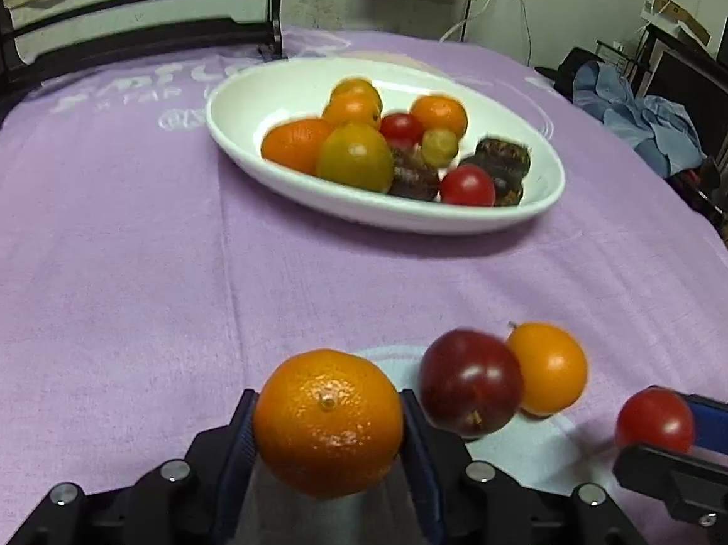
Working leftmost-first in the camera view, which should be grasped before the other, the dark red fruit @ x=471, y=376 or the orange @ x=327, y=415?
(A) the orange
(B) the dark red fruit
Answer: A
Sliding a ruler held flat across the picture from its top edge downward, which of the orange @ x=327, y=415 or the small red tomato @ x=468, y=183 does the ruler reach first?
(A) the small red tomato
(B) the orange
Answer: A
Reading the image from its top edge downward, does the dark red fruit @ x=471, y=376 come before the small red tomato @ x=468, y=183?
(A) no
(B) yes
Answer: A
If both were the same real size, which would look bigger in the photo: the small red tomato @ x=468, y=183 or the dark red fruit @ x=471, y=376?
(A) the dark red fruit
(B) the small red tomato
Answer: A
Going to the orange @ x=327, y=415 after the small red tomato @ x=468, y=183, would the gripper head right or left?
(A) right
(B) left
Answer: B
